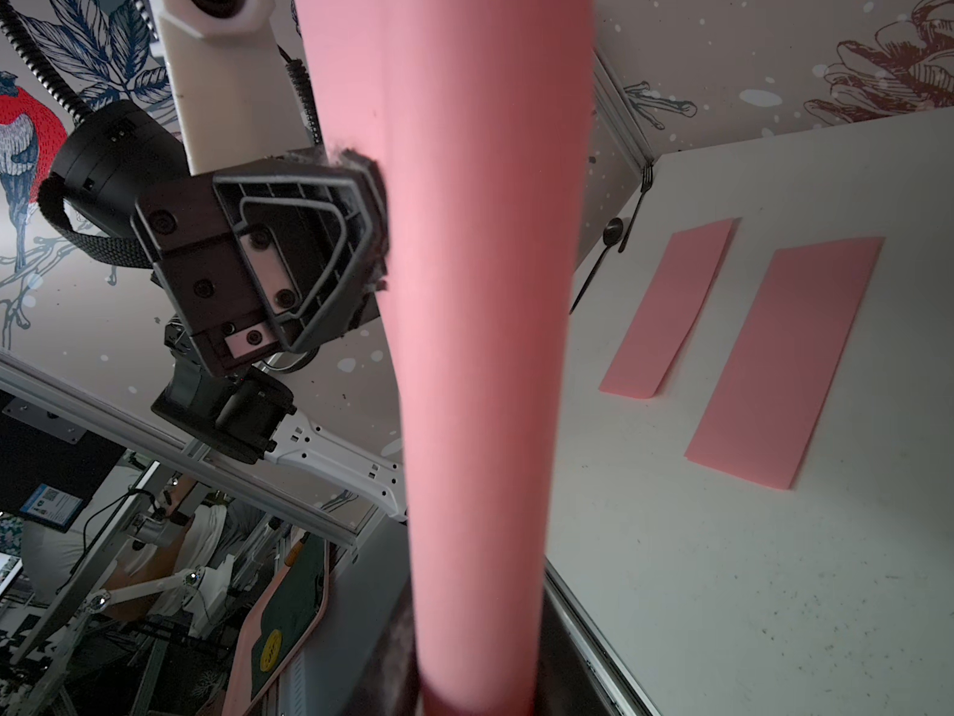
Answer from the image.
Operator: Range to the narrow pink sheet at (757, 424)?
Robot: 443 millimeters
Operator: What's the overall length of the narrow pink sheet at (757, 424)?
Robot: 298 millimeters
